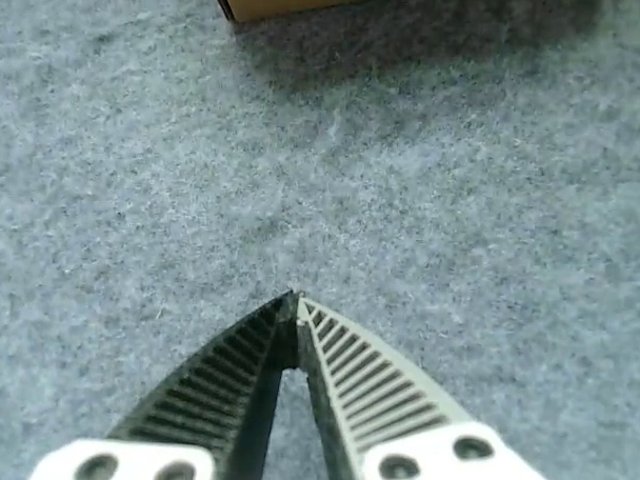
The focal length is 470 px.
Q1. how far apart the spot at (436, 256) and the spot at (598, 311)
A: 1 centimeter
B: 2 centimeters
C: 5 centimeters
A1. C

Q2. What depth does the camera see the spot at (426, 59) at?
A: 8 centimeters
B: 58 centimeters
C: 15 centimeters
D: 30 centimeters
A2. C

Q3. Could you work out the distance between the spot at (426, 59) and the spot at (507, 175)?
A: 3 centimeters
B: 5 centimeters
C: 8 centimeters
A3. B

Q4. hey which is further back, the spot at (436, 256) or the spot at (34, 142)
A: the spot at (34, 142)
B: the spot at (436, 256)
A4. A

Q5. the depth at the spot at (598, 311)?
A: 19 centimeters
B: 14 centimeters
C: 27 centimeters
D: 10 centimeters
A5. B

Q6. Going by depth from the camera, is the spot at (310, 357) the nearer one relative to the spot at (507, 175)?
A: Yes
B: No
A6. A

